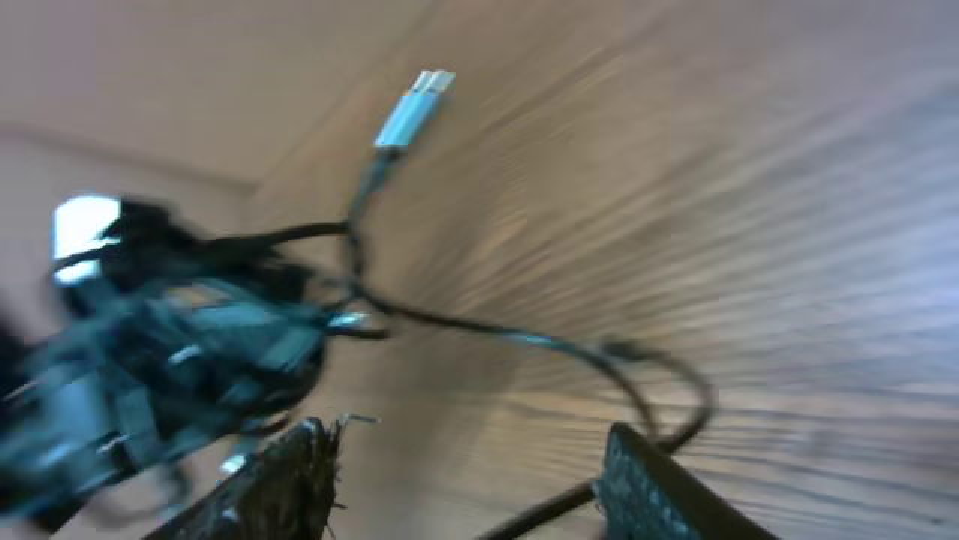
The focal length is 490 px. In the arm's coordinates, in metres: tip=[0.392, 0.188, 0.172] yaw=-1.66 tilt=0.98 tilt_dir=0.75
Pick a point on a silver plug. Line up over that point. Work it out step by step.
Silver plug: pixel (412, 108)
Where the gripper would land: (780, 392)
Offset right in the picture ≈ -0.307 m
Offset up in the picture ≈ 0.252 m
Picture right, in the arm's axes = (cos(yaw), sin(yaw)) = (cos(-1.66), sin(-1.66)) = (-0.089, -0.996)
Picture up, in the arm's axes = (-sin(yaw), cos(yaw)) = (0.996, -0.089)
Move = offset right × picture right + offset up × picture up = -0.307 × (-0.089, -0.996) + 0.252 × (0.996, -0.089) = (0.278, 0.283) m
Goal = tip + move = (0.392, 0.188) + (0.278, 0.283) = (0.670, 0.471) m
Distance to move = √(0.278² + 0.283²) = 0.397 m
Lined up before moving (within 0.02 m)? 0.397 ≥ 0.02, so no
